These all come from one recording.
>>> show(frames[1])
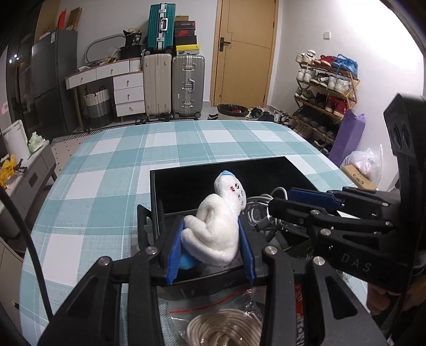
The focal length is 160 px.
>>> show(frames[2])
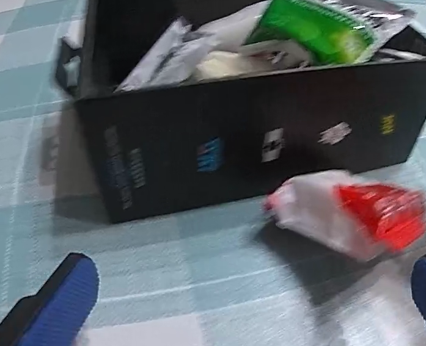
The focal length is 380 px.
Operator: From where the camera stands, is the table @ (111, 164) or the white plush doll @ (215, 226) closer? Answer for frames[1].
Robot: The white plush doll
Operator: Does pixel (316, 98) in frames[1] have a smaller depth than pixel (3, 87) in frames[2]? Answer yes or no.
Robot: No
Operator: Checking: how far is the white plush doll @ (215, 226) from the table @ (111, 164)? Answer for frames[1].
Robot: 11.4 inches
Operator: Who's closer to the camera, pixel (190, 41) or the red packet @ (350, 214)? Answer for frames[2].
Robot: The red packet @ (350, 214)
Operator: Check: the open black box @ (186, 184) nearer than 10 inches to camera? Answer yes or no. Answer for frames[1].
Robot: Yes
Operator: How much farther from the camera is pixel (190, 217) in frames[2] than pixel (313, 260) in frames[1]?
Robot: 4.7 inches
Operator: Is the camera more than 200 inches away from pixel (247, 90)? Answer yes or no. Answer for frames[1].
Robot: No
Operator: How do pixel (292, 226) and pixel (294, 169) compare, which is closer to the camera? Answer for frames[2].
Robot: Pixel (292, 226)
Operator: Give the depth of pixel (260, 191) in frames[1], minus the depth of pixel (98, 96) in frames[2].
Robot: 3.9 inches
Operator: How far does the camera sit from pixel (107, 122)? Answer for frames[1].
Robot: 61.8 inches
